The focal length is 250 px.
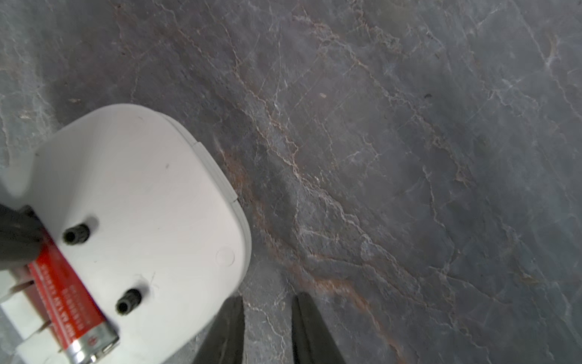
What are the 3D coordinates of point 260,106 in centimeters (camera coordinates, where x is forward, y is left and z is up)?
(14.0, 1.8, 4.0)

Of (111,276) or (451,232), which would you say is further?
(451,232)

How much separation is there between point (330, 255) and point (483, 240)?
9.4 cm

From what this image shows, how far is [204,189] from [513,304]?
0.622 ft

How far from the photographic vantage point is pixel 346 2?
0.15 meters

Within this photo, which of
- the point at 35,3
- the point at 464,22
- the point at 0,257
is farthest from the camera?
the point at 464,22

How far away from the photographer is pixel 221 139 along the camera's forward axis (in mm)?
135

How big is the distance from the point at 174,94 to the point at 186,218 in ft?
0.24

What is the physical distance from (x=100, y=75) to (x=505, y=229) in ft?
0.81

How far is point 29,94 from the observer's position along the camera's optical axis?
0.384 feet

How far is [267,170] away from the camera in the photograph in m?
0.14

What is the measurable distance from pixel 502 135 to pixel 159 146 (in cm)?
19.7

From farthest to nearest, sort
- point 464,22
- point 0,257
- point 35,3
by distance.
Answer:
1. point 464,22
2. point 35,3
3. point 0,257

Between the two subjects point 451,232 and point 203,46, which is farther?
point 451,232

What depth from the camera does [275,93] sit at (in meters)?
0.14

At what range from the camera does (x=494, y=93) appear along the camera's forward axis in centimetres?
16.9

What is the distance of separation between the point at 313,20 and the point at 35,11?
0.501ft

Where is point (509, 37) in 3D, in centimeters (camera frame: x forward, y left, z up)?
(17.2, -13.9, 8.7)

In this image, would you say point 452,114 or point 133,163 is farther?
point 452,114

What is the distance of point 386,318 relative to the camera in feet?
0.49

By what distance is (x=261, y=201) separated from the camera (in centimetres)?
13.8

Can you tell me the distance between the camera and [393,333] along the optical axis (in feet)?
0.49

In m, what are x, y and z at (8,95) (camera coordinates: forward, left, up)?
(0.115, 0.147, 0.042)
